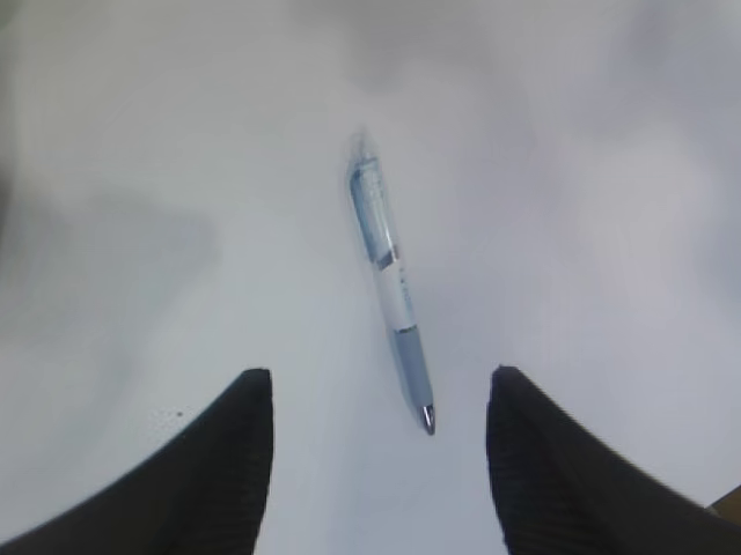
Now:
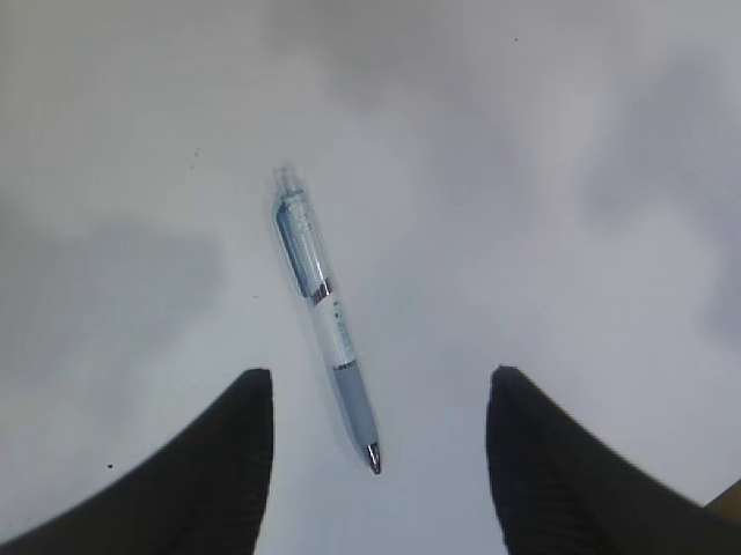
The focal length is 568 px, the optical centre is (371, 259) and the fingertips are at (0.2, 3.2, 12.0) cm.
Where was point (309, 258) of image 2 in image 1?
[379, 225]
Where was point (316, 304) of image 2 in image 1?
[382, 270]
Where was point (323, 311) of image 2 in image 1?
[389, 277]
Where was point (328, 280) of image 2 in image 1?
[396, 247]
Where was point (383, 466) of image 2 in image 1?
[437, 428]
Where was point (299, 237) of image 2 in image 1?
[370, 204]
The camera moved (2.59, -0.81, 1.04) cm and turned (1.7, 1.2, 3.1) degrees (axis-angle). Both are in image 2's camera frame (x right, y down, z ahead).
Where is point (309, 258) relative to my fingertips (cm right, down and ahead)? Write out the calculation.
In image 1: (379, 225)
Lens distortion: small
Corrected for the turn = (379, 225) rotated by (-1.7, -1.2, -3.1) degrees = (366, 242)
Parallax in x = 366 - 309 = 57 px
Pixels from centre = 366 - 371 = -5 px
Depth = (focal length * move right - pixels from centre * move ahead) / parallax = (568 * 2.59 - (-5) * 1.04) / 57 = (1471.12 - (-5.2)) / 57 = 1476.32 / 57 = 25.9 cm
Right of the camera = (x - centre x) * depth / focal length = (309 - 371) * 25.9 / 568 = -2.8 cm
Down from the camera = (y - centre y) * depth / focal length = (258 - 259) * 25.9 / 568 = 0.0 cm
Offset = (right, down, depth) - fingertips = (-2.8, 0.0, 25.9) - (0.2, 3.2, 12.0) = (-3.0, -3.2, 13.9) cm
Would the fingertips close on that exact spot? no
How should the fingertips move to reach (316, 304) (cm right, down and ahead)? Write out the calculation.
In image 1: (382, 270)
Lens distortion: small
Corrected for the turn = (382, 270) rotated by (-1.7, -1.2, -3.1) degrees = (371, 287)
Parallax in x = 371 - 316 = 55 px
Pixels from centre = 371 - 371 = 0 px
Depth = (focal length * move right - pixels from centre * move ahead) / parallax = (568 * 2.59 - 0 * 1.04) / 55 = (1471.12 - 0) / 55 = 1471.12 / 55 = 26.7 cm
Right of the camera = (x - centre x) * depth / focal length = (316 - 371) * 26.7 / 568 = -2.6 cm
Down from the camera = (y - centre y) * depth / focal length = (304 - 259) * 26.7 / 568 = 2.1 cm
Offset = (right, down, depth) - fingertips = (-2.6, 2.1, 26.7) - (0.2, 3.2, 12.0) = (-2.8, -1.1, 14.7) cm
Would the fingertips close on that exact spot? no
